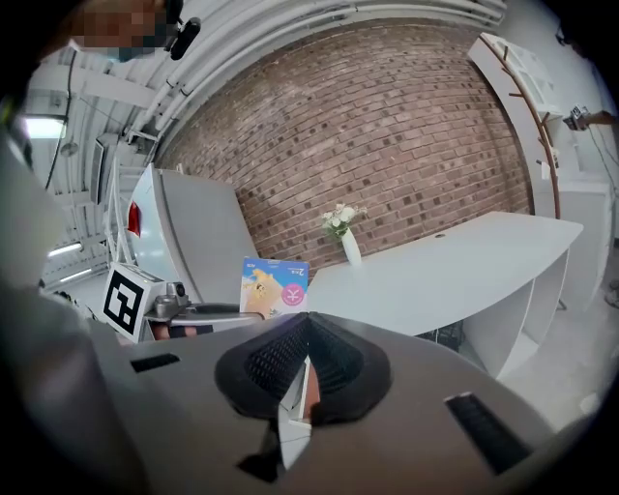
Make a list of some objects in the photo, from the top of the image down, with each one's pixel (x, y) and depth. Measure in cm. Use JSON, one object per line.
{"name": "white flower bouquet", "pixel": [337, 222], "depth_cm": 64.8}
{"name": "white flower vase", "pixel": [349, 244], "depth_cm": 73.4}

